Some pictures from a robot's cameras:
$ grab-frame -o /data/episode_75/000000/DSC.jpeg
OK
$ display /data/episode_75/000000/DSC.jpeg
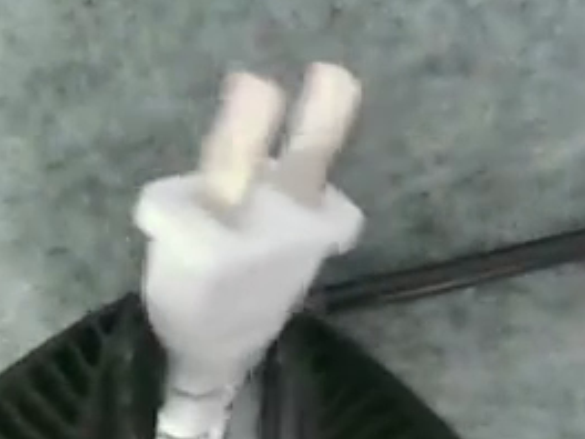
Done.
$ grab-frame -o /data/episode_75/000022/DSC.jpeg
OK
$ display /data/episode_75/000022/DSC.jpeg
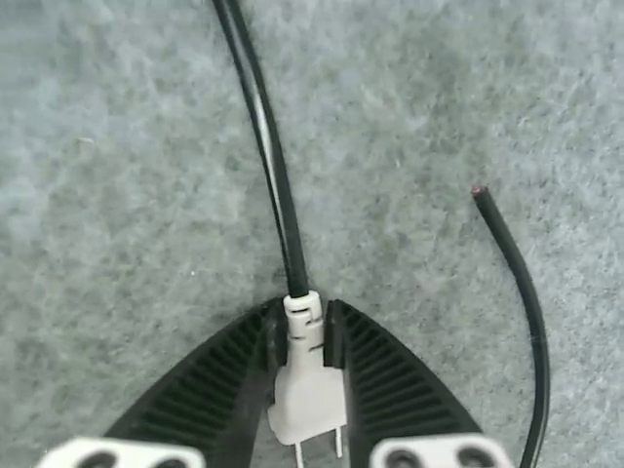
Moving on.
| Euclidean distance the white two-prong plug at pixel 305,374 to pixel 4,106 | 0.091 m |
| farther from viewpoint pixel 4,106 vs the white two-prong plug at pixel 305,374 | The white two-prong plug at pixel 305,374 |
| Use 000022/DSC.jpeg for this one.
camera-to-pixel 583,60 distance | 0.136 m |
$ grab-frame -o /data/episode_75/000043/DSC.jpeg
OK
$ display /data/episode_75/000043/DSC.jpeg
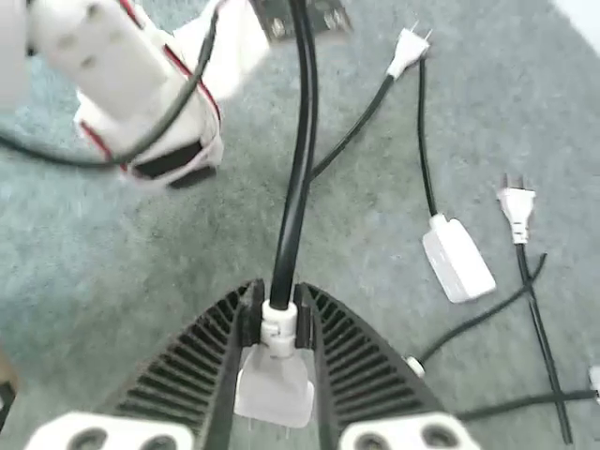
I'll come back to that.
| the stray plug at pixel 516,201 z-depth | 0.306 m |
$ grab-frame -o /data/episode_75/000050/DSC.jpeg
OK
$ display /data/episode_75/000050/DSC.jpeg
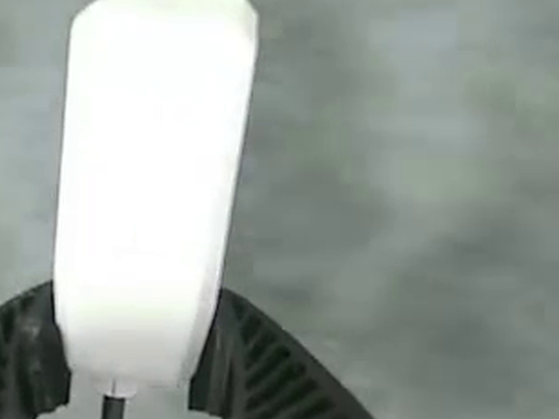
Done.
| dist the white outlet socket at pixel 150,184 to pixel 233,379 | 0.028 m |
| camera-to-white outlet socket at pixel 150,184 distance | 0.110 m |
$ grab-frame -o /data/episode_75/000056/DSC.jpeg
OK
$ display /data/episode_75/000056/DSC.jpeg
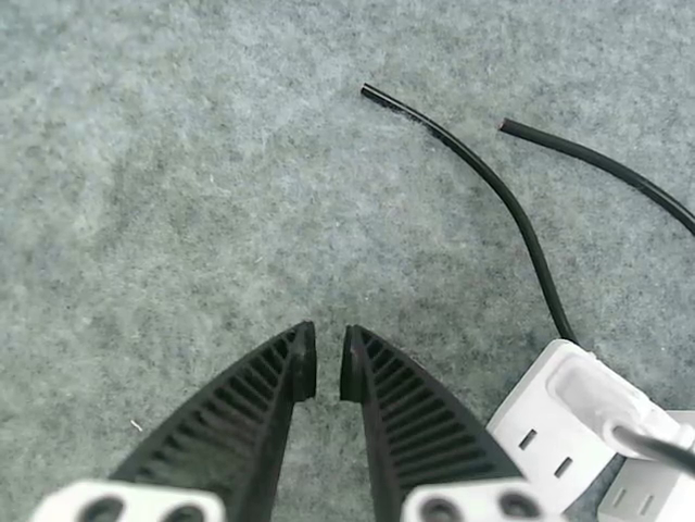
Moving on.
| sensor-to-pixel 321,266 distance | 0.167 m |
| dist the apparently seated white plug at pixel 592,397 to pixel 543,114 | 0.113 m |
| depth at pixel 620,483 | 0.166 m |
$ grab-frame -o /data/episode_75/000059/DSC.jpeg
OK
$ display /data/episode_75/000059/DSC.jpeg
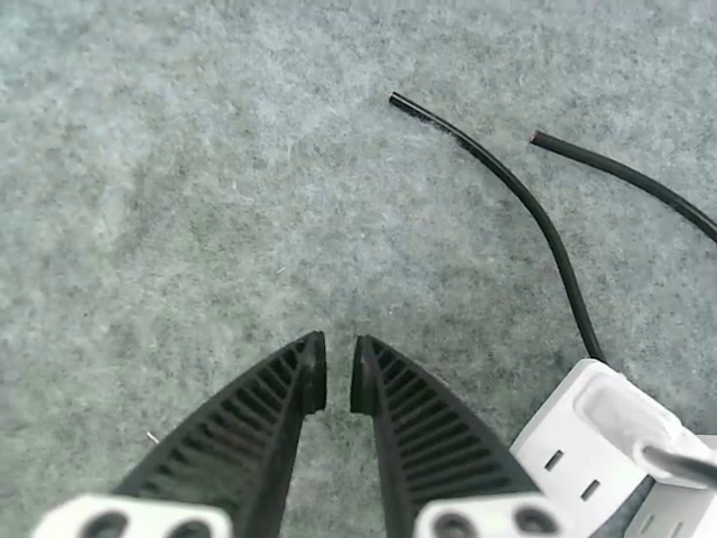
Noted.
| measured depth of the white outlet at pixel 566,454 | 0.155 m |
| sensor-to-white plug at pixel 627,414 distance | 0.147 m |
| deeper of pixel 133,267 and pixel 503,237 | Pixel 503,237 |
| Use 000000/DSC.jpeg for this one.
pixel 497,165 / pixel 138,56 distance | 0.042 m |
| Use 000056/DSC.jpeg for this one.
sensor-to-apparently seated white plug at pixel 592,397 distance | 0.143 m |
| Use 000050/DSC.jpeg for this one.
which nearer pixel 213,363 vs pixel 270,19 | Pixel 213,363 |
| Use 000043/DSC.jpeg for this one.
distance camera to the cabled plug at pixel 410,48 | 0.333 m |
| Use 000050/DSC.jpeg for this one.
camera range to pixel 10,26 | 0.142 m |
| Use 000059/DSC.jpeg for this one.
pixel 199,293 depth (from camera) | 0.157 m |
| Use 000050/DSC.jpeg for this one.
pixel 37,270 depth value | 0.152 m |
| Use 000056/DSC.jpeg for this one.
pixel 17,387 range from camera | 0.142 m |
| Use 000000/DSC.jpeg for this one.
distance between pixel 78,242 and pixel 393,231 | 0.037 m |
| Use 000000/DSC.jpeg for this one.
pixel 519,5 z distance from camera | 0.108 m |
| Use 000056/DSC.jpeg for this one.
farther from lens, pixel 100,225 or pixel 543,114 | Pixel 543,114 |
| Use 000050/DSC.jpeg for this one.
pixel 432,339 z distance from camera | 0.171 m |
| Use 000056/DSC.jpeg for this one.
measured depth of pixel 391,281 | 0.171 m |
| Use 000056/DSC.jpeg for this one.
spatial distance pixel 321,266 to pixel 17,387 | 0.096 m |
